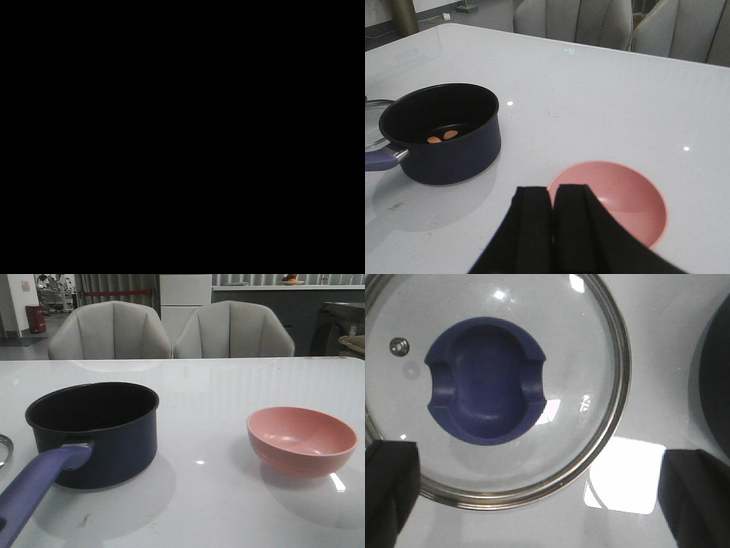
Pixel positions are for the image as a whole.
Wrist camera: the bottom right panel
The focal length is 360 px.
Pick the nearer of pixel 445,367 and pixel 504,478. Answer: Of pixel 445,367 and pixel 504,478, the lower depth value goes to pixel 445,367.
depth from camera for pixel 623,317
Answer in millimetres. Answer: The z-distance from the camera to pixel 623,317 is 227 mm.
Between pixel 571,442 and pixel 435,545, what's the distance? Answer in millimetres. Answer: The straight-line distance between pixel 571,442 and pixel 435,545 is 110 mm.
